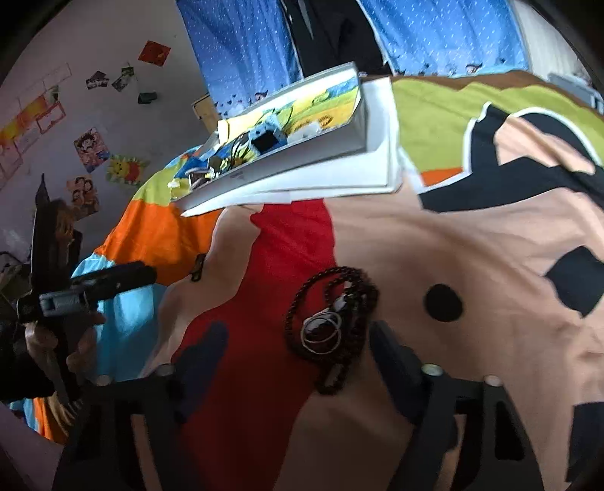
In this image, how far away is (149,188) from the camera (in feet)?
1.755

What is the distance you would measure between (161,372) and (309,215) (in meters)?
0.217

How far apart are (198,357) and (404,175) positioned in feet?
0.804

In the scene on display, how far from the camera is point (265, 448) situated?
4.22 inches

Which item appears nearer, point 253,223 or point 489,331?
point 489,331

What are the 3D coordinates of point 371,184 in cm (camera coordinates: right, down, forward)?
(7.5, -8.1, 22.0)

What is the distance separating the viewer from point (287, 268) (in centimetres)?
23.1

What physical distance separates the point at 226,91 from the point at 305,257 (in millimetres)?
1332

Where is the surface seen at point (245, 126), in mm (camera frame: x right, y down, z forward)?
(-117, -300, 436)

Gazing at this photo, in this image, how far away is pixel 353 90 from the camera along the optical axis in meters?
0.290

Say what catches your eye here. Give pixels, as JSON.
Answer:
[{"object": "dark bead necklace", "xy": [332, 298]}]

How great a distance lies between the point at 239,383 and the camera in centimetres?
14.5

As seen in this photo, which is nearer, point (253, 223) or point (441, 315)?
point (441, 315)

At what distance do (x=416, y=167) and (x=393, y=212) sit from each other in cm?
7.4

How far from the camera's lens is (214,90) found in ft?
3.322

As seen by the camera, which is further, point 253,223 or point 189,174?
point 189,174

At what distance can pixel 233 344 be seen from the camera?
17.1 centimetres

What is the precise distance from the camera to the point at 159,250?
310mm
